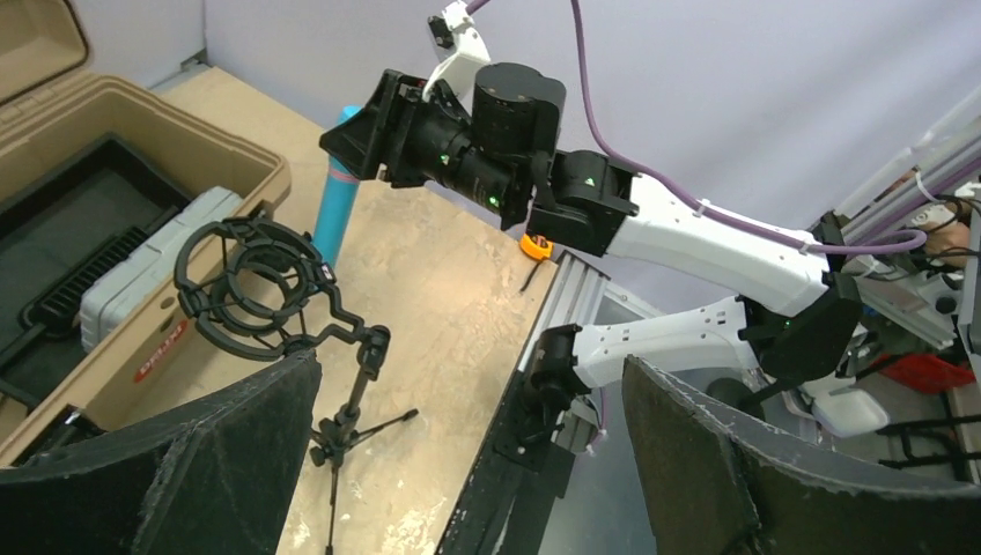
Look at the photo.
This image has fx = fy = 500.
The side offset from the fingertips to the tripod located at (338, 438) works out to 0.154 meters left.
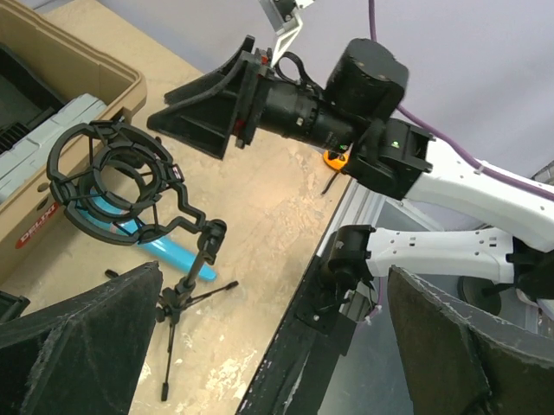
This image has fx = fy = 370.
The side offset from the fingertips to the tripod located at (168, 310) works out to 0.164 meters left.
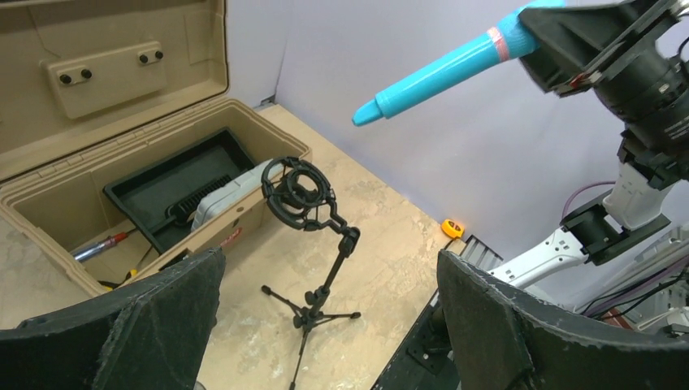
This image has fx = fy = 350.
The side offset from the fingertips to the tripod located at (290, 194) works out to 0.058 meters left.
